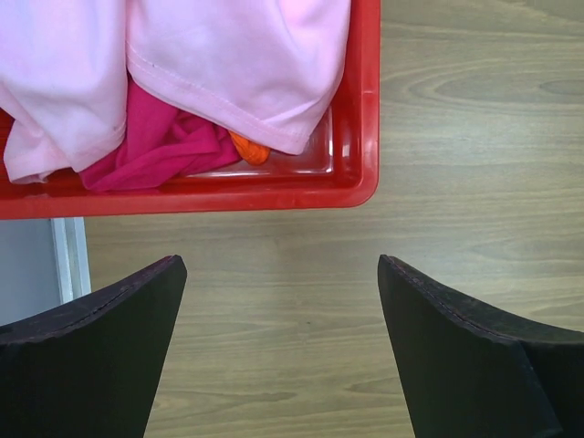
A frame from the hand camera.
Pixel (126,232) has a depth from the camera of 12.5 in.
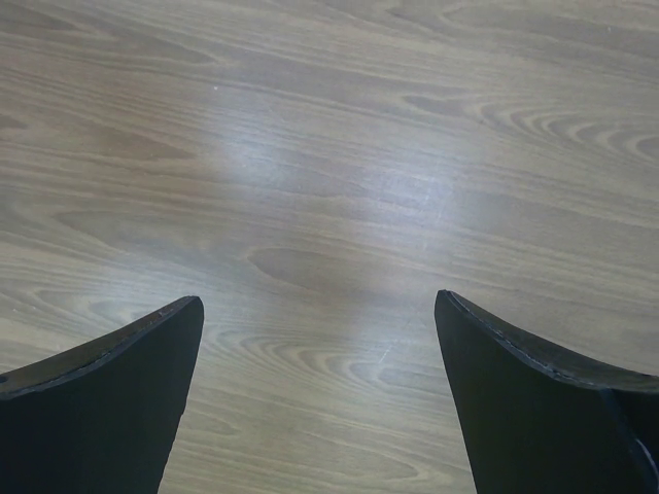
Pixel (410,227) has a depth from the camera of 12.1 in.
